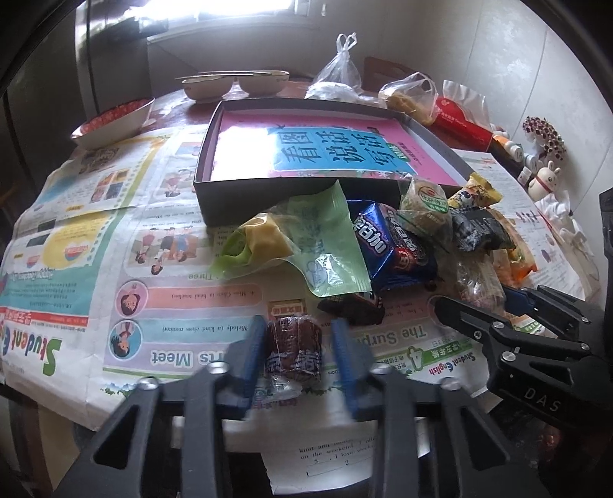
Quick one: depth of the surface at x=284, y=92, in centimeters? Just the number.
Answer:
47.5
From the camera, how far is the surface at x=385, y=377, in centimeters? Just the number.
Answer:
7.2
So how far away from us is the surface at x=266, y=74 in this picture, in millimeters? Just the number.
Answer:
353
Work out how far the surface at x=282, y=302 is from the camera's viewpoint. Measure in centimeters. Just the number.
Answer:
14.1
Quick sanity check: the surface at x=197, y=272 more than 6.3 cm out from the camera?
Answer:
yes
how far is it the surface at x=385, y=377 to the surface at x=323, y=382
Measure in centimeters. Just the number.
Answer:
5.0
